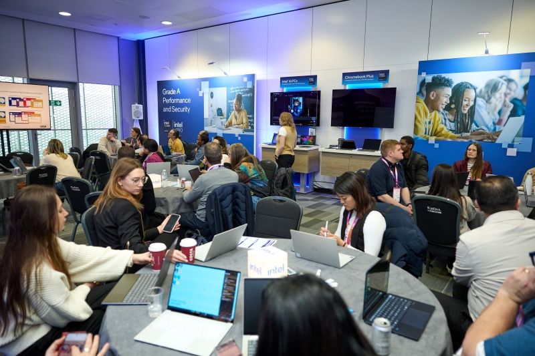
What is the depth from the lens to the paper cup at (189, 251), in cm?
204.1
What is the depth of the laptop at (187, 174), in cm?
483.6
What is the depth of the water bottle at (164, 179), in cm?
488.5
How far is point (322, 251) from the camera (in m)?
2.068
